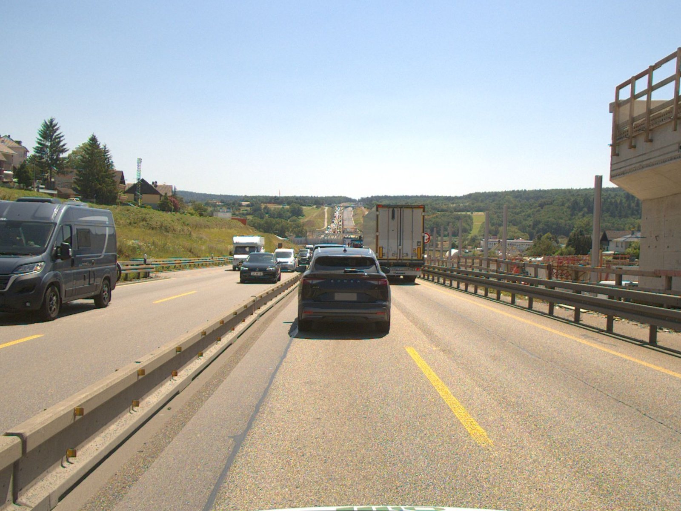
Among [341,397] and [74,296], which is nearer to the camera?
[341,397]

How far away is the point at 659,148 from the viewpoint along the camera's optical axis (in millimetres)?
18615

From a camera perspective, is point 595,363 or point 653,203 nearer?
point 595,363

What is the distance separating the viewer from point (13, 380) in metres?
8.26

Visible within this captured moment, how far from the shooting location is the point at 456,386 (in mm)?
8054

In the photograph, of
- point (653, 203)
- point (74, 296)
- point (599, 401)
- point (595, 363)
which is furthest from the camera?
point (653, 203)

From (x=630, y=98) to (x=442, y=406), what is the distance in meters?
16.5

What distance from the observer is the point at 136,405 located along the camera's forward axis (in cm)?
601

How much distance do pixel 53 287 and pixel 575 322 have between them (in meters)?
11.8

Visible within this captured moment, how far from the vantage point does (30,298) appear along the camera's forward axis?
14476 millimetres

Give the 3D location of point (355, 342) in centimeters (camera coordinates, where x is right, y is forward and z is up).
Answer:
(27, 1194, -143)

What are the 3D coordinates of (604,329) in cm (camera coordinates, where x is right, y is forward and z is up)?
(564, 1458, -152)

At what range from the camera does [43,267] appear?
14.9m

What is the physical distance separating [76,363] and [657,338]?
33.0 feet

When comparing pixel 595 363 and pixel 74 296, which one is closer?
pixel 595 363

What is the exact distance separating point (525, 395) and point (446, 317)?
9424 mm

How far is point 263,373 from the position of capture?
8.79 m

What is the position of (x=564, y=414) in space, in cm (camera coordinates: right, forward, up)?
(219, 670, -149)

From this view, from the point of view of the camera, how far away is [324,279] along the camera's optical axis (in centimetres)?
1253

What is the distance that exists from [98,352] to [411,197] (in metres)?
27.0

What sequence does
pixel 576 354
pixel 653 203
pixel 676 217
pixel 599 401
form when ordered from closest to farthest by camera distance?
pixel 599 401
pixel 576 354
pixel 676 217
pixel 653 203

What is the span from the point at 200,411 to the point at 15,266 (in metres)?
9.71

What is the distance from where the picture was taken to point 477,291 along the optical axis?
28.8m
